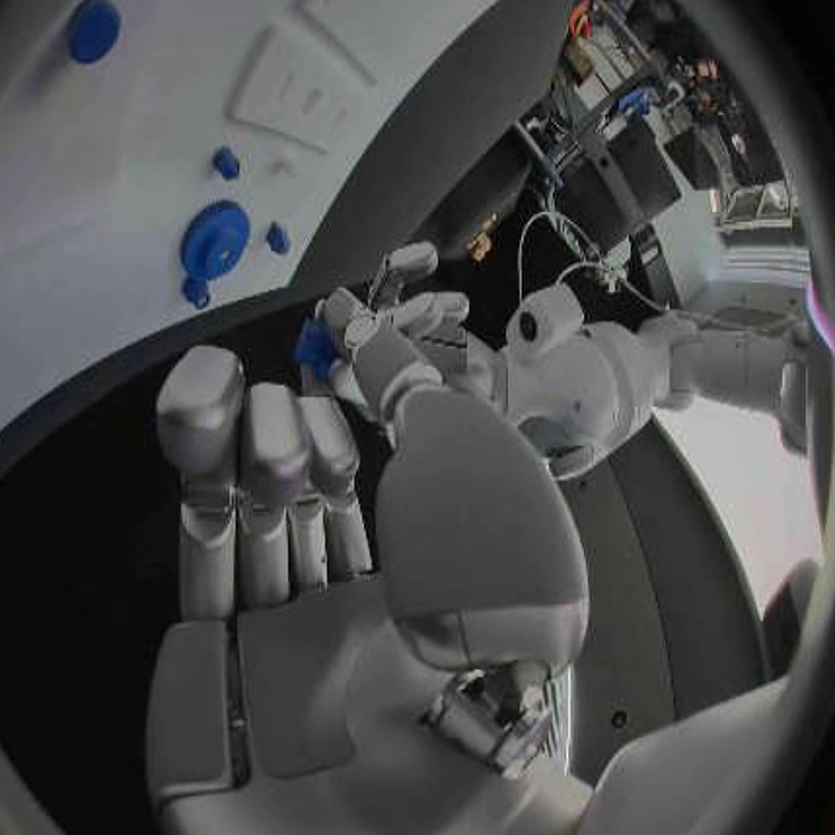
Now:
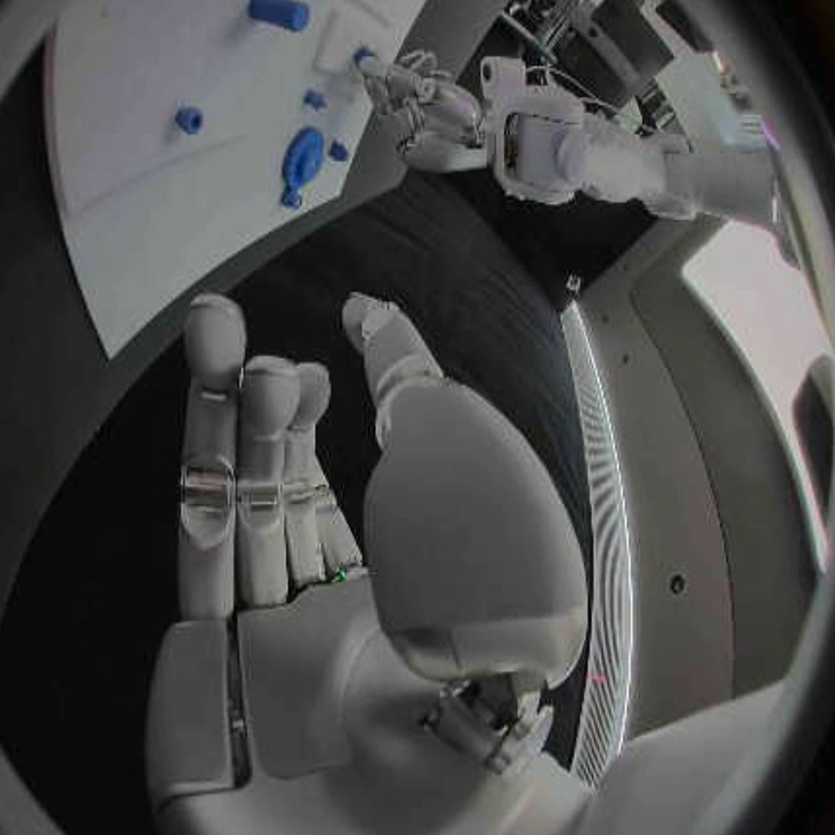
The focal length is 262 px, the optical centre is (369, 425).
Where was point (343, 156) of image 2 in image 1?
[282, 246]
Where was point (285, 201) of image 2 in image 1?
[185, 295]
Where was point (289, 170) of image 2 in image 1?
[190, 255]
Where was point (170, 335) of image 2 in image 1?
[36, 434]
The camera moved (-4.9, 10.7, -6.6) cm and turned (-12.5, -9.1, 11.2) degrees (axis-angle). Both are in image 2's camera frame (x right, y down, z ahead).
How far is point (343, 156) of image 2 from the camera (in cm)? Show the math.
In image 1: (282, 246)
Lens distortion: too large to triangulate
Depth: about 26.8 cm
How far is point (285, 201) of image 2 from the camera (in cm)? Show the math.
In image 1: (185, 295)
Lens distortion: too large to triangulate
Depth: about 25.2 cm
